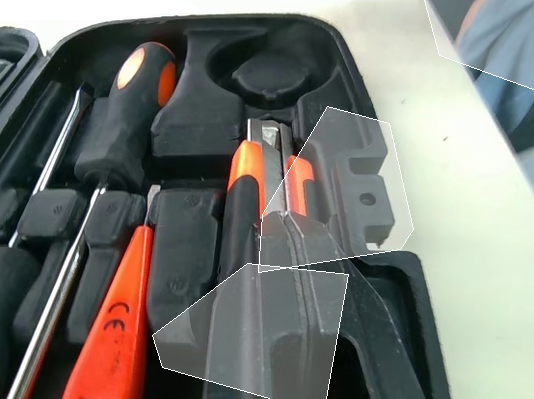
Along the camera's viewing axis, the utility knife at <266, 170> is twelve centimetres out.
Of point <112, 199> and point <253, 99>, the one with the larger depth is point <253, 99>.
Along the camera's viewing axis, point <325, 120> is fourteen centimetres out.
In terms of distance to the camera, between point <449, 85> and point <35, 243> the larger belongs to point <449, 85>.
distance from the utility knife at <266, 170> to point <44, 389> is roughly nine centimetres
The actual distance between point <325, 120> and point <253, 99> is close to four centimetres.
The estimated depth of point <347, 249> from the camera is ten centimetres.
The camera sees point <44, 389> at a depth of nine centimetres.
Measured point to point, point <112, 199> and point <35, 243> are three centimetres apart.
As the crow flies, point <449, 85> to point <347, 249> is fourteen centimetres.
